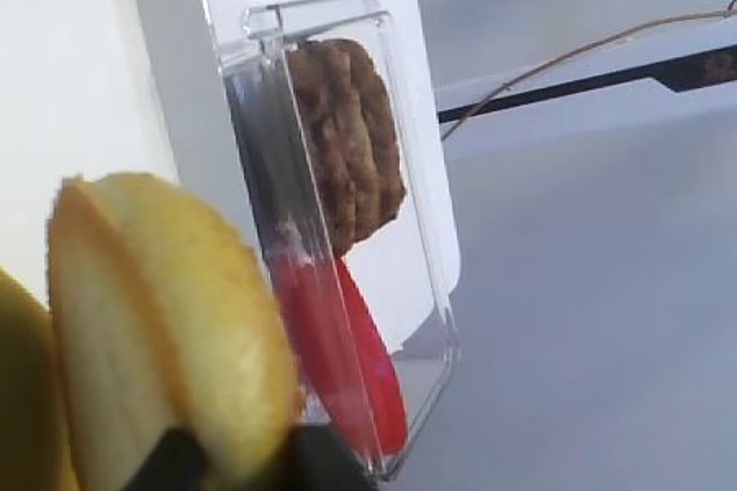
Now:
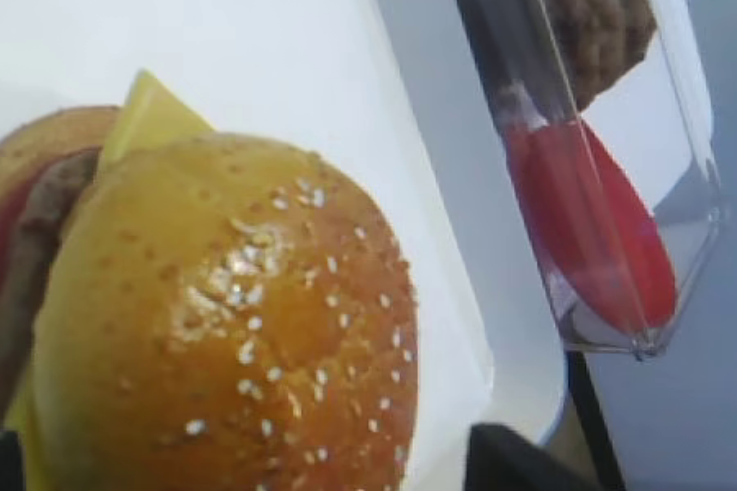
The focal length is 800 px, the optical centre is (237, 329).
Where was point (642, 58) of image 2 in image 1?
[394, 217]
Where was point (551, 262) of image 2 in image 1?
[309, 384]
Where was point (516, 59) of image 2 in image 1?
[290, 200]
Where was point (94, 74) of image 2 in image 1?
out of view
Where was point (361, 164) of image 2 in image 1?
hidden
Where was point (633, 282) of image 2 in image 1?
[372, 413]
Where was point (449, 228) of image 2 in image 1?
hidden
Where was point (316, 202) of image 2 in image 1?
moved
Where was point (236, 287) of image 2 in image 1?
moved
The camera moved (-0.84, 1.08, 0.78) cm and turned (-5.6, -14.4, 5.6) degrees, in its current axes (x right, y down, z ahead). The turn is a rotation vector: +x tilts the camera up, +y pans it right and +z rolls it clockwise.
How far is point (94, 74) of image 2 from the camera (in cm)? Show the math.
Same point in image 1: out of view, so can't triangulate
Depth: about 19.4 cm
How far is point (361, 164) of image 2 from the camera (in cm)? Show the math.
Same point in image 1: hidden, so can't triangulate
Depth: about 26.6 cm
